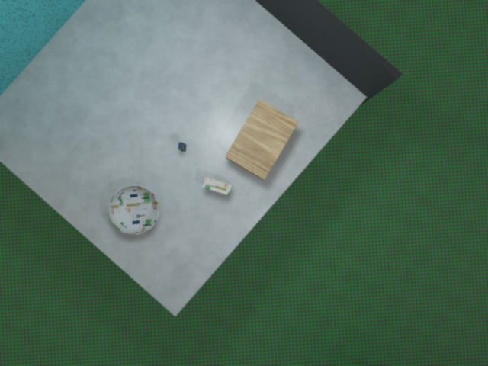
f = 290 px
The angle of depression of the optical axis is 89 deg.
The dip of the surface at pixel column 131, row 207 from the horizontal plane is 0 deg.
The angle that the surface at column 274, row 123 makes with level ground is 0 deg.
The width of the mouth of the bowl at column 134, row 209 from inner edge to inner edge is 152 millimetres.
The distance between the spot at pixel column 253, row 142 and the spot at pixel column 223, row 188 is 170 millimetres.
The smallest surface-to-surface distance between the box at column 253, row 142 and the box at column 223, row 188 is 65 millimetres.
